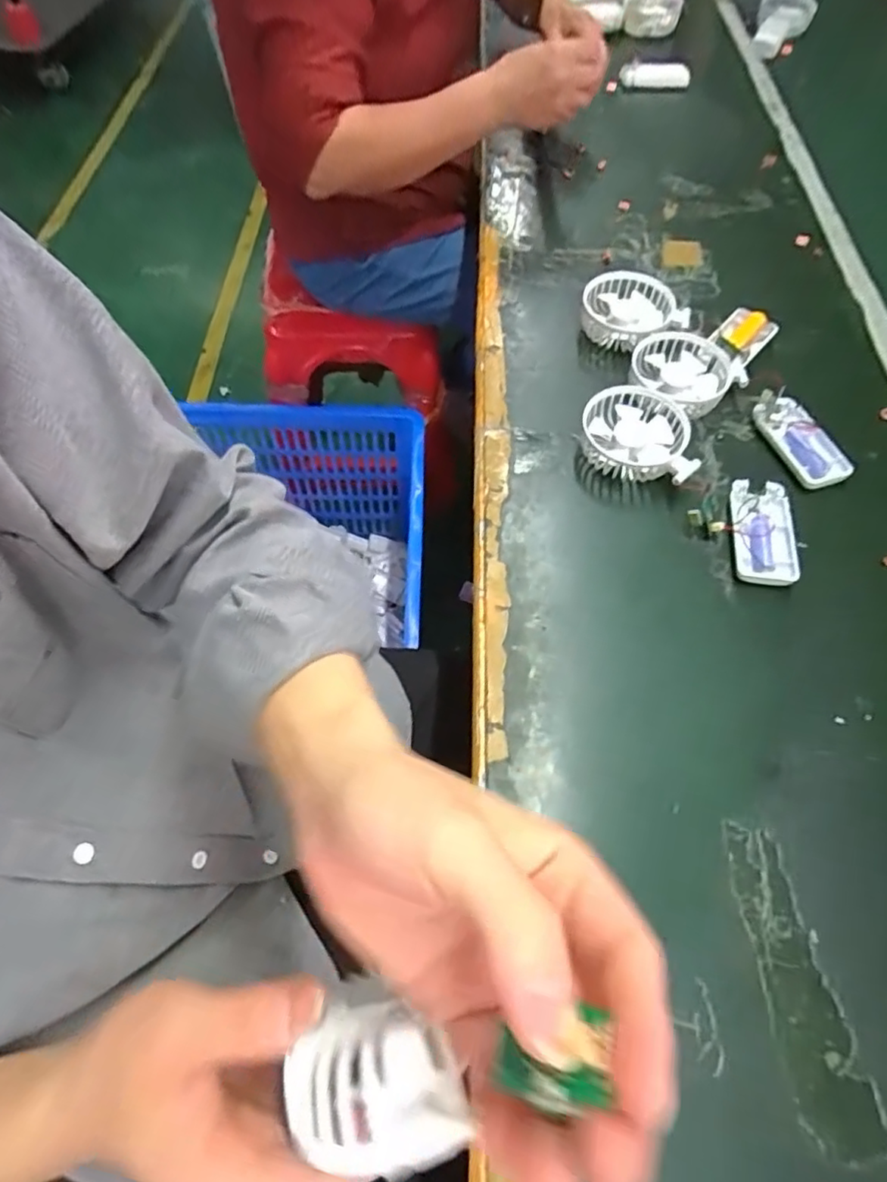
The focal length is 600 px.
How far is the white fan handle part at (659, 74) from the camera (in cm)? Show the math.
Edge pixels: (618, 74), (690, 78)
True size: about 10.1 cm
Size in pixels = sqrt((690 - 618)^2 + (78 - 74)^2) = 72 px
Depth = focal length * true size / size in pixels = 600 * 10.1 / 72 = 84.2 cm
